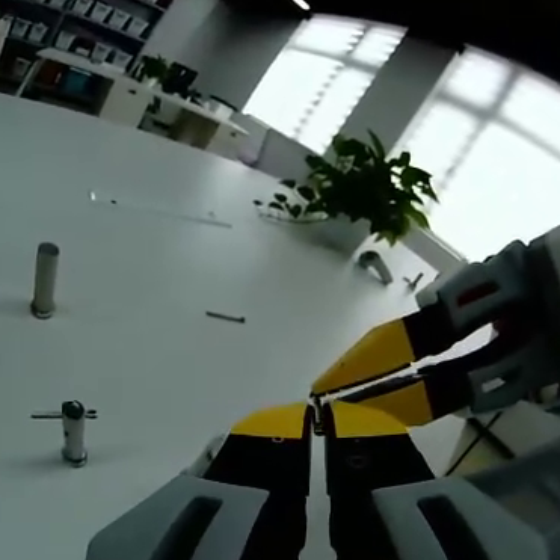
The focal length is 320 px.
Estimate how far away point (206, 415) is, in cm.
23.7
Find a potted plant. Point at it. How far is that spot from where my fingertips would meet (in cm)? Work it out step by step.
Where the fingertips would meet: at (322, 414), depth ≈ 11.6 cm
Potted plant: at (379, 192), depth ≈ 91.1 cm
Forward = object depth - fingertip depth = 91.1 - 11.6 = 79.5 cm
Right of the fingertips ≈ 19.1 cm
Down from the fingertips ≈ -26.9 cm
Distance = sqrt(forward^2 + right^2 + down^2) = sqrt(79.5^2 + 19.1^2 + (-26.9)^2) = 86.1 cm
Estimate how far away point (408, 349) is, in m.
0.129
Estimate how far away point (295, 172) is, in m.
1.815
